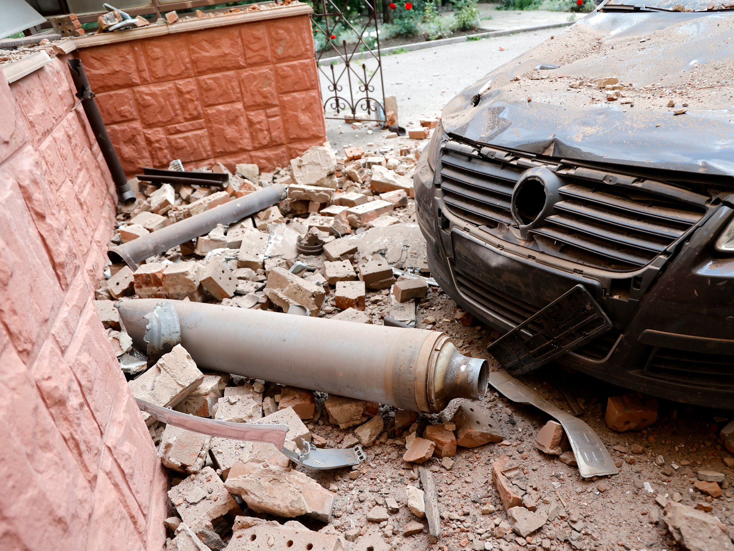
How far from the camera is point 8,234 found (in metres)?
1.29

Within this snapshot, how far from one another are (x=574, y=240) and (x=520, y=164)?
48 centimetres

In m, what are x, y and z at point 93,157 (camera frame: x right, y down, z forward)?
(-2.61, -1.13, 4.89)

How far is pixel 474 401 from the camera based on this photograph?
2501mm

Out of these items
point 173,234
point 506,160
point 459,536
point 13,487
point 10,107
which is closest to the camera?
point 13,487

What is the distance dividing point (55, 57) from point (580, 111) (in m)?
4.44

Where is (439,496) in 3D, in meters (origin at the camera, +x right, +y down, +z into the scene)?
(0.32, 0.98, 2.23)

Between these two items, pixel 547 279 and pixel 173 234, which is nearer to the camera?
pixel 547 279

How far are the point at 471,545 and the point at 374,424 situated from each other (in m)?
0.77

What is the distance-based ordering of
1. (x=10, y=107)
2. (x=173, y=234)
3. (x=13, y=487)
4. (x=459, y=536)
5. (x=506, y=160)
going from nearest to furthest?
(x=13, y=487)
(x=10, y=107)
(x=459, y=536)
(x=506, y=160)
(x=173, y=234)

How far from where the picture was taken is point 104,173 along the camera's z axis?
509 cm

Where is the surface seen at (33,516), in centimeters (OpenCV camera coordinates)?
(-75, 55, 116)

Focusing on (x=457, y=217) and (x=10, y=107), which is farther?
(x=457, y=217)

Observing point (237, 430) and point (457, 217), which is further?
point (457, 217)

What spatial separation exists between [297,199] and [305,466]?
310cm

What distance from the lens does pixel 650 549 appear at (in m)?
1.90

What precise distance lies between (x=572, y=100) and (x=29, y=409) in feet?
8.35

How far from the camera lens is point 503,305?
2.52 m

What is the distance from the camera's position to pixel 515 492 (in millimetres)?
2160

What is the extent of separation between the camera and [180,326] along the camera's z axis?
2.97 metres

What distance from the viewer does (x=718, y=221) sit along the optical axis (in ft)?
5.84

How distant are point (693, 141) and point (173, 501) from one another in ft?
8.40

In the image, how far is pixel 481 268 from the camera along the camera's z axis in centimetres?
249
